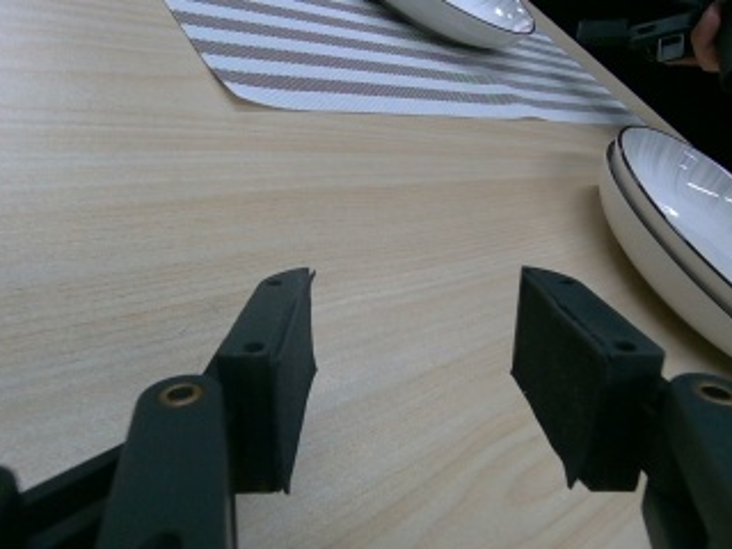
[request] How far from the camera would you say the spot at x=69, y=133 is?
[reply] 0.155 m
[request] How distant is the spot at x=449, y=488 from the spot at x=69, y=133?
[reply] 0.155 m
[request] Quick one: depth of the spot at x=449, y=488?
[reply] 0.135 m
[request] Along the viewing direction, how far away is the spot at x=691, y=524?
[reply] 0.059 m
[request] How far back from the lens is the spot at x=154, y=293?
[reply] 0.134 m
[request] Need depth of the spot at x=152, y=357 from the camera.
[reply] 0.122 m
